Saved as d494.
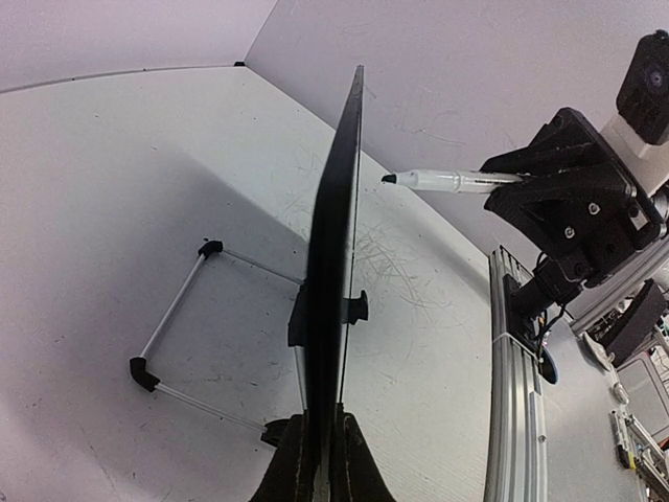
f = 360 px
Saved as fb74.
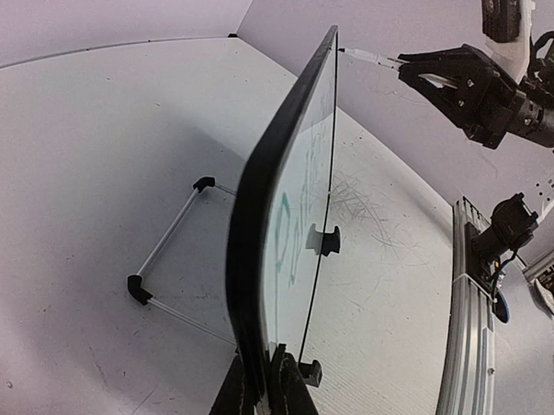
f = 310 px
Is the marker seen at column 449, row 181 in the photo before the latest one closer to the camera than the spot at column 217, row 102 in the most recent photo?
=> Yes.
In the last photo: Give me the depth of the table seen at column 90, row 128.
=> Roughly 0.305 m.
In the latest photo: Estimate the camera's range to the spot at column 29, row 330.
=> Roughly 0.159 m.
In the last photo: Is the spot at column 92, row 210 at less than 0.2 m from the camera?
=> No.
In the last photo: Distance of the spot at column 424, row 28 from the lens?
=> Roughly 0.570 m.
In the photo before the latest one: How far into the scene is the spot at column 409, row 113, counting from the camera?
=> Roughly 0.695 m.
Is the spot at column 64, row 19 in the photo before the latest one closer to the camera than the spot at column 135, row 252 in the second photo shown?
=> No.
